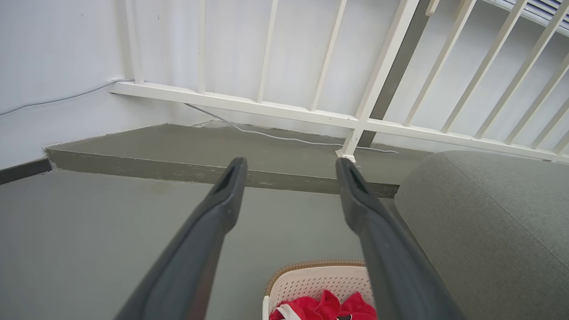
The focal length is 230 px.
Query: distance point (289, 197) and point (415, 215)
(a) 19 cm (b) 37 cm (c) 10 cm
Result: b
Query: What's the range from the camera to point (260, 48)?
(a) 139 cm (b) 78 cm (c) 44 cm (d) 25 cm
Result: b
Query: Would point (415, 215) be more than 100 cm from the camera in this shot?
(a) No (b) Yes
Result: a
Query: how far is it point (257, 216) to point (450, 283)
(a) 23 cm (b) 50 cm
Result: b
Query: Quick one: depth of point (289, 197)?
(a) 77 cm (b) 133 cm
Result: a
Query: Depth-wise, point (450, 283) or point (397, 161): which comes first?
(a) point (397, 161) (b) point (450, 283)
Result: b
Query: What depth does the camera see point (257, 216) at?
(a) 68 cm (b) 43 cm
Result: a
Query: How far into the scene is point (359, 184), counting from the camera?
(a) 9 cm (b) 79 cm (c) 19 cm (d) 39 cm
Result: a
